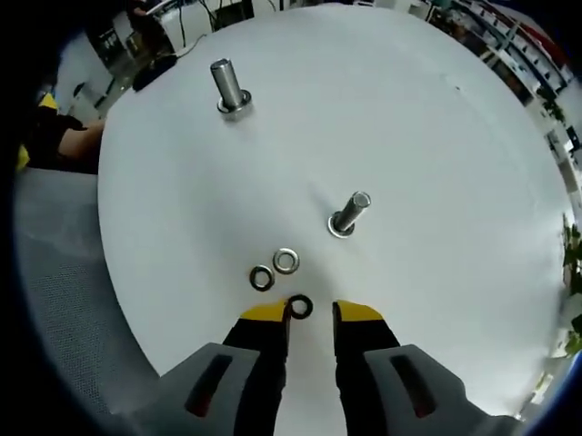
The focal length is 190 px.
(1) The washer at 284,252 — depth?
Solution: The depth is 13.6 centimetres.
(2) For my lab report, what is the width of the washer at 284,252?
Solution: Best guess: 1.9 centimetres.
